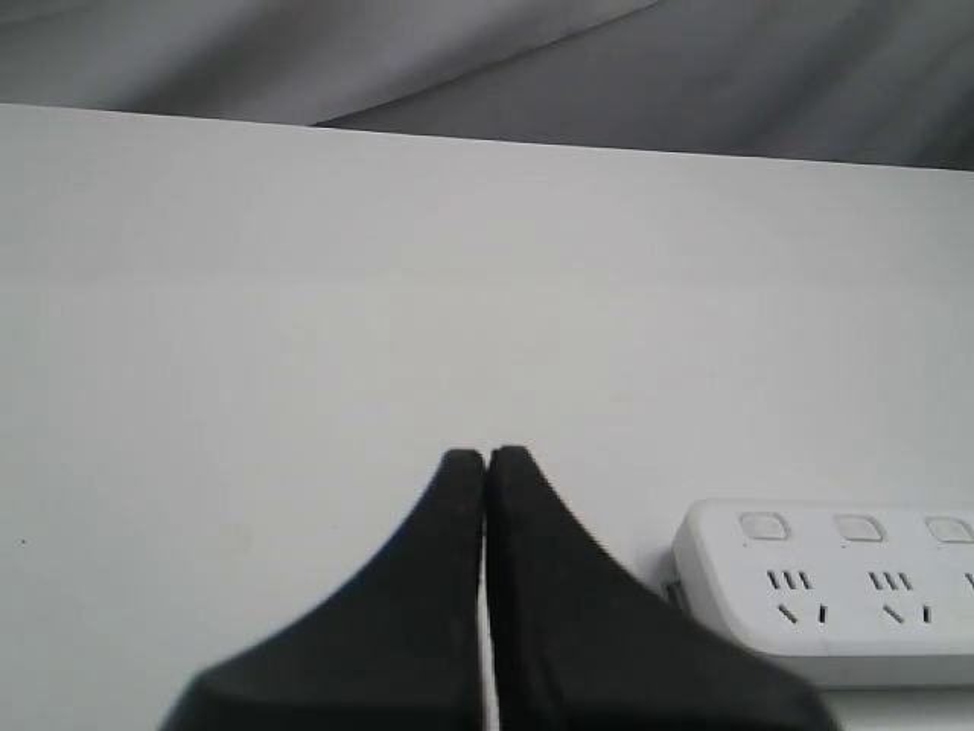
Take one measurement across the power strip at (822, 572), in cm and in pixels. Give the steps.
Actual size ≈ 7.0 cm
Opposite edges: (822, 504), (822, 687)
Apparent size = 687 − 504 = 183 px
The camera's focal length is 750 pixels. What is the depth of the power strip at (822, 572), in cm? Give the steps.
Distance from the camera = focal length × actual size / apparent size = 750 × 7.0 / 183 = 28.7 cm
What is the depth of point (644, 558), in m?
0.317
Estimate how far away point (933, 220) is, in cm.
60.9
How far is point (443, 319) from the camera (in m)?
0.441
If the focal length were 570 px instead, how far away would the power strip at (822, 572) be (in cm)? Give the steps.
Distance from the camera = focal length × actual size / apparent size = 570 × 7.0 / 183 = 21.8 cm
